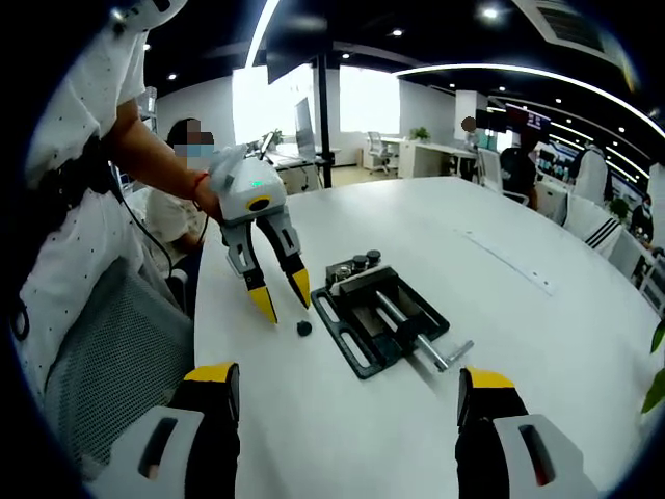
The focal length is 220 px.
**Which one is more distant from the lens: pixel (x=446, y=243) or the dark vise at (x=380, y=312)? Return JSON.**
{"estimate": "pixel (x=446, y=243)"}

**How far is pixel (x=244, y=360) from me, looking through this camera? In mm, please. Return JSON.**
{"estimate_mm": 228}

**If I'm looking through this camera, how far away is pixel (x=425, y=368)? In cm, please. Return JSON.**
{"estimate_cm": 22}

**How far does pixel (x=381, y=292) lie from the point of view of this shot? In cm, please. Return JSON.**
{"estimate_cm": 28}

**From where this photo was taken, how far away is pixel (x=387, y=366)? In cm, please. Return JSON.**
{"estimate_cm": 22}

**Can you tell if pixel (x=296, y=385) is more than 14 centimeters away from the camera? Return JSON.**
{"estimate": true}

